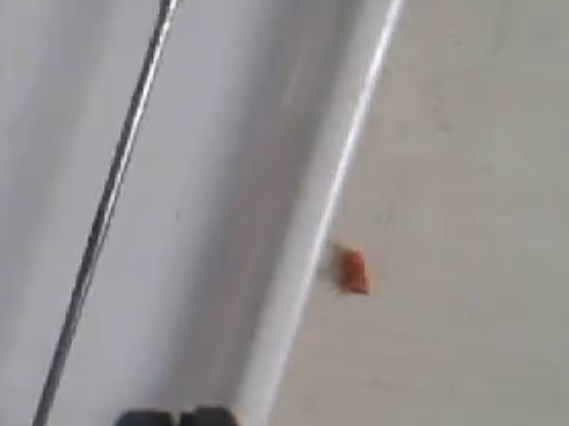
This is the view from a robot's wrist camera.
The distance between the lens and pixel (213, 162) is 7 inches.
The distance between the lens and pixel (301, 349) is 7 inches.
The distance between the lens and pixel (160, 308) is 7 inches.
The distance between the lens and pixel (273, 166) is 7 inches.
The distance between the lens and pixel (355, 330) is 7 inches.
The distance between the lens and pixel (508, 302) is 7 inches.
